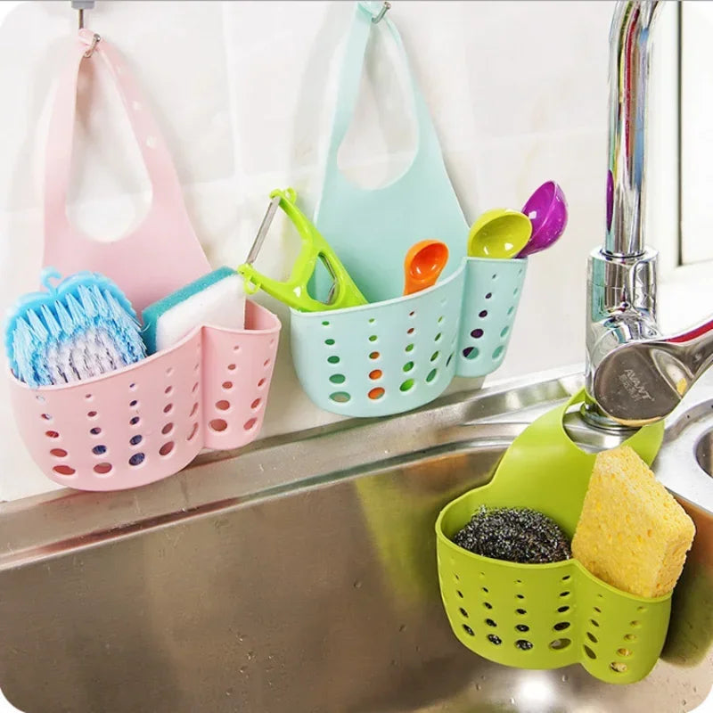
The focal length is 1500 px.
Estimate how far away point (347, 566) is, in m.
0.974
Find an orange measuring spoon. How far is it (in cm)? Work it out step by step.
Position in the image: (424, 265)
Edges: (405, 294), (439, 241)
Size in the image = √((439 − 405)² + (294 − 241)²) = 63 px
Actual size ≈ 3.9 cm
Distance = focal length × actual size / size in the image = 1500 × 3.9 / 63 = 92.9 cm
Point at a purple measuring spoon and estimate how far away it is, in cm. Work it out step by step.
Position in the image: (544, 217)
Edges: (532, 254), (553, 181)
Size in the image = √((553 − 532)² + (254 − 181)²) = 76 px
Actual size ≈ 4.8 cm
Distance = focal length × actual size / size in the image = 1500 × 4.8 / 76 = 94.7 cm
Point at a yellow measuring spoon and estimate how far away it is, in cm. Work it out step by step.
Position in the image: (499, 233)
Edges: (468, 246), (531, 223)
Size in the image = √((531 − 468)² + (246 − 223)²) = 67 px
Actual size ≈ 4.3 cm
Distance = focal length × actual size / size in the image = 1500 × 4.3 / 67 = 96.3 cm
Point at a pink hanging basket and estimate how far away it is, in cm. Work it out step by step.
Position in the image: (154, 407)
Edges: (31, 453), (274, 356)
Size in the image = √((274 − 31)² + (453 − 356)²) = 262 px
Actual size ≈ 15.4 cm
Distance = focal length × actual size / size in the image = 1500 × 15.4 / 262 = 88.2 cm
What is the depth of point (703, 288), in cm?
119.4
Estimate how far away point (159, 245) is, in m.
0.914
